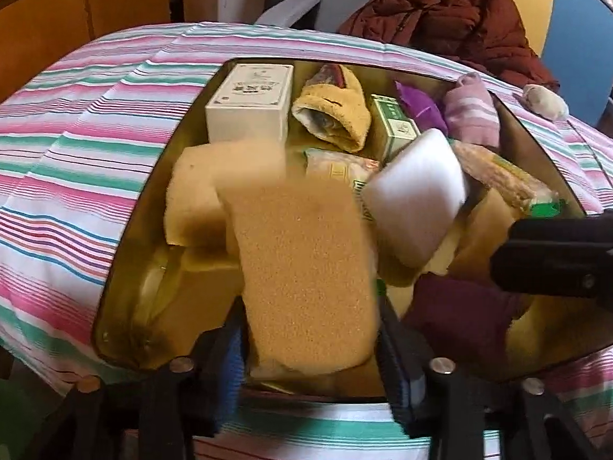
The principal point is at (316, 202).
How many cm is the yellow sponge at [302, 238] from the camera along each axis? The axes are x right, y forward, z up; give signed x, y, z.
(-0.3, 9.7, -0.6)
